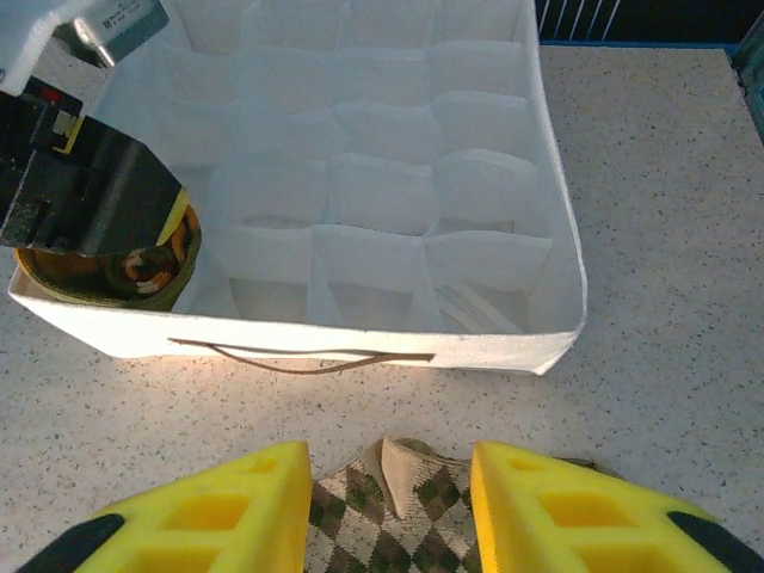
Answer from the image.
Taking x to grow rightward, would the offset dx = x_object - x_centre for the roll near 125,272 be positive or negative? negative
If a sideways scanning beam hits the brown strap handle near 303,370 after the roll near 125,272, is it travelling toward the right or left? right
In the camera's view, would moving the gripper a little to the left bring it sideways nearer to the brown strap handle near 303,370? yes
